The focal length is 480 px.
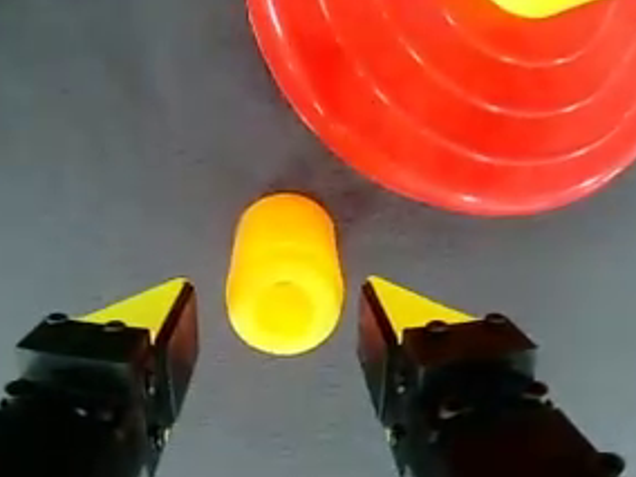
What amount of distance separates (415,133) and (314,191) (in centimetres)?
4.0

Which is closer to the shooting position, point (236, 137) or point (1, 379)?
point (236, 137)

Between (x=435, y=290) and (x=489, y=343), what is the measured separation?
92 mm

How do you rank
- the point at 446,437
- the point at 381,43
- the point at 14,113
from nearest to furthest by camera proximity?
the point at 446,437 → the point at 381,43 → the point at 14,113

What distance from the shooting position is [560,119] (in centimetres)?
12.9

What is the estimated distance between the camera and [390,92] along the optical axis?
4.87 inches

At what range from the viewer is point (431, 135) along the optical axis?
0.128m

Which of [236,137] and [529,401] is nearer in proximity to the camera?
[529,401]

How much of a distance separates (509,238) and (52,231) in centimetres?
16.5

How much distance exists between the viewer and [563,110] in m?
0.128

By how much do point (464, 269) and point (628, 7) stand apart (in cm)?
10.8

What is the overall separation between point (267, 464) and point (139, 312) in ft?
0.432

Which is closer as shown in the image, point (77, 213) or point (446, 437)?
point (446, 437)

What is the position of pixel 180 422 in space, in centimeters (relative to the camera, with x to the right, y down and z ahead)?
(-5.4, 7.9, 18.1)

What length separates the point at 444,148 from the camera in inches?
5.12

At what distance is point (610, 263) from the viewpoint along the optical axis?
17.2 centimetres

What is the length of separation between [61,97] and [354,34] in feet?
0.329

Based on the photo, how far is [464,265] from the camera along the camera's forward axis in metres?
0.166

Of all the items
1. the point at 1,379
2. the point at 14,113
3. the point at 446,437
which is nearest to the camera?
the point at 446,437

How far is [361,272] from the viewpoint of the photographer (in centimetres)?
16.3

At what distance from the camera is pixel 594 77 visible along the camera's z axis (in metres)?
0.125

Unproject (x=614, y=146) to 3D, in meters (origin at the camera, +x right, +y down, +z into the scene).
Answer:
(0.100, -0.024, 0.135)

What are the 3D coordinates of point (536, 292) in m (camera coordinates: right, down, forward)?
(0.084, 0.025, 0.172)
